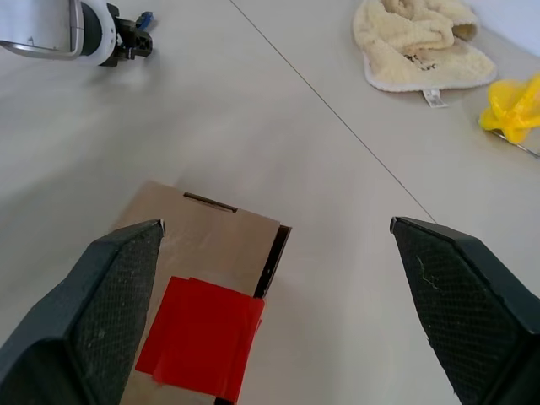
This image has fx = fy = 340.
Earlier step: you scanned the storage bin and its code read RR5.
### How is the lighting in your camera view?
Bright enough, with soft shadows

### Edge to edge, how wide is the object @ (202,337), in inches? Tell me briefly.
Probably around 1.7 in.

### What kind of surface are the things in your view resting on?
They are on a smooth, pale surface with a thin dark seam running across it.

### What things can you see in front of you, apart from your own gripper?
Cardboard box, red flat item, cream cloth, yellow object, part of a robot arm

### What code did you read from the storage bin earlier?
RR5

